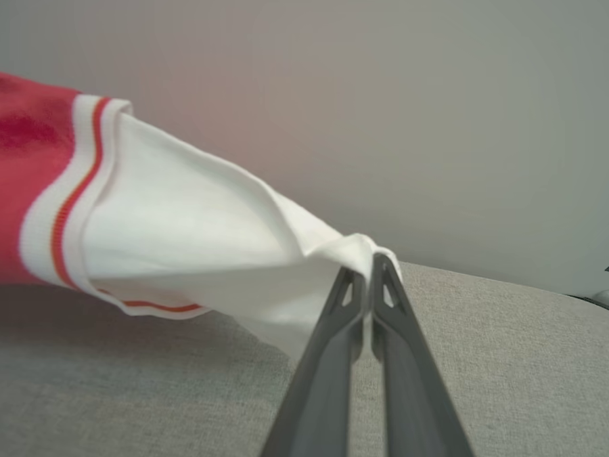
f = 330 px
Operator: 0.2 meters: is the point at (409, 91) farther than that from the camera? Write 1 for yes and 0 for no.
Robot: 1
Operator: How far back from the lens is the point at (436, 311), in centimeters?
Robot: The point at (436, 311) sits about 22.9 centimeters away.
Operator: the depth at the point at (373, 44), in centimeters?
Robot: I'd say 27.1 centimeters.
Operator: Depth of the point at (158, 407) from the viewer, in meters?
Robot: The camera is 0.168 meters from the point at (158, 407).
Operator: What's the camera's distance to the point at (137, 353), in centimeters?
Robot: Somewhere near 18.7 centimeters.
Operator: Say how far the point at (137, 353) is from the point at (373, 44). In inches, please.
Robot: Straight line: 10.9 inches.
